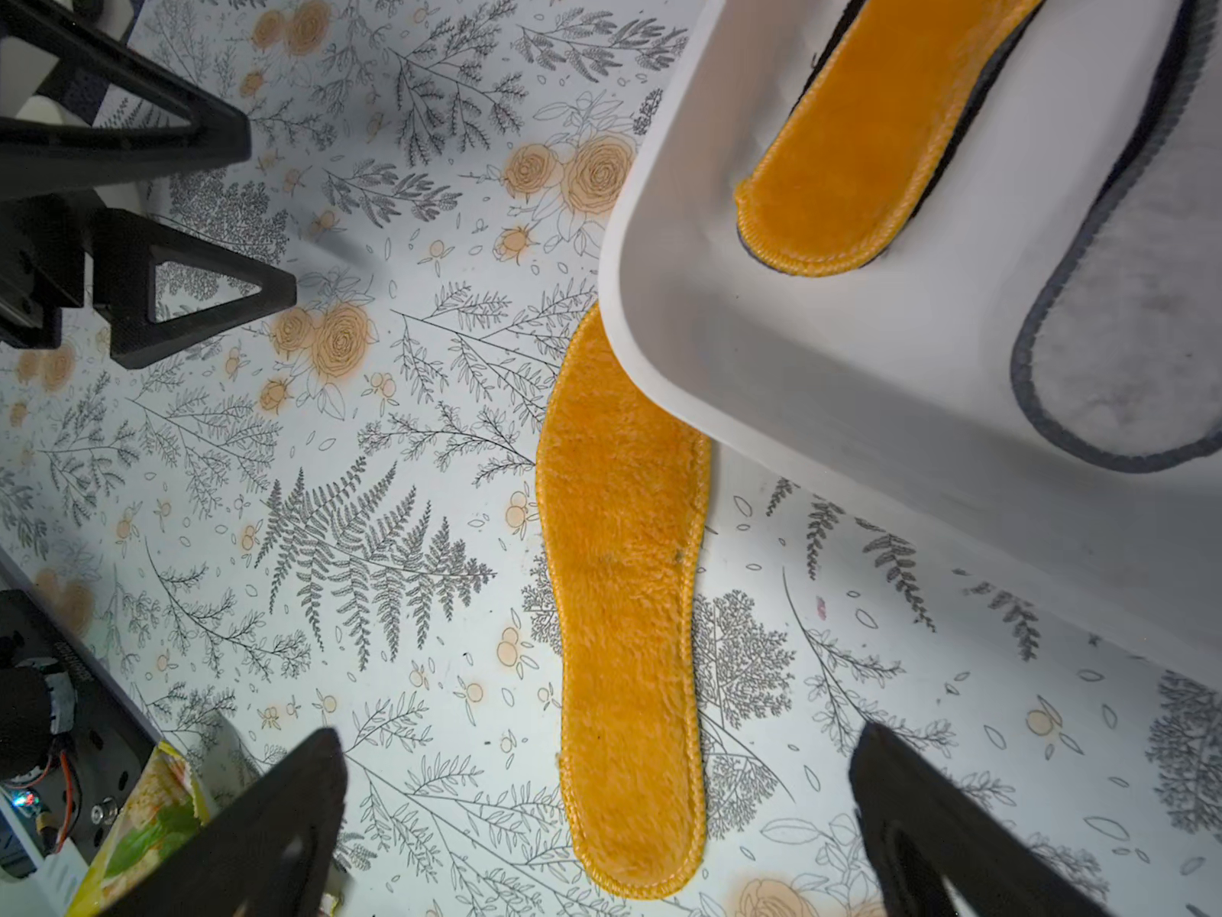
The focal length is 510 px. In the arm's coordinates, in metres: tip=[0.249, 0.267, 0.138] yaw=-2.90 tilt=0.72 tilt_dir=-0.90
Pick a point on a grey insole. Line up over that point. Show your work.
Grey insole: at (1169, 319)
Spot straight below the gripper: (700, 651)
Error right in the picture ≈ 0.154 m
Error up in the picture ≈ 0.106 m
Picture right, in the arm's axes = (cos(yaw), sin(yaw)) = (cos(-2.90), sin(-2.90)) = (-0.971, -0.239)
Picture up, in the arm's axes = (-sin(yaw), cos(yaw)) = (0.239, -0.971)
Move = error right * picture right + error up * picture up = 0.154 * (-0.971, -0.239) + 0.106 * (0.239, -0.971) = (-0.124, -0.140) m
New position = tip + move = (0.249, 0.267) + (-0.124, -0.140) = (0.125, 0.127) m
Length of the move = sqrt((-0.124)^2 + (-0.140)^2) = 0.187 m
Already lined up (within 0.02 m)? 0.187 >= 0.02, so no
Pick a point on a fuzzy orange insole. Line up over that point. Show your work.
Fuzzy orange insole: at (828, 199)
Spot straight below the gripper: (700, 651)
Error right in the picture ≈ 0.057 m
Error up in the picture ≈ 0.155 m
Picture right, in the arm's axes = (cos(yaw), sin(yaw)) = (cos(-2.90), sin(-2.90)) = (-0.971, -0.239)
Picture up, in the arm's axes = (-sin(yaw), cos(yaw)) = (0.239, -0.971)
Move = error right * picture right + error up * picture up = 0.057 * (-0.971, -0.239) + 0.155 * (0.239, -0.971) = (-0.018, -0.164) m
New position = tip + move = (0.249, 0.267) + (-0.018, -0.164) = (0.231, 0.103) m
Length of the move = sqrt((-0.018)^2 + (-0.164)^2) = 0.165 m
Already lined up (within 0.02 m)? 0.165 >= 0.02, so no
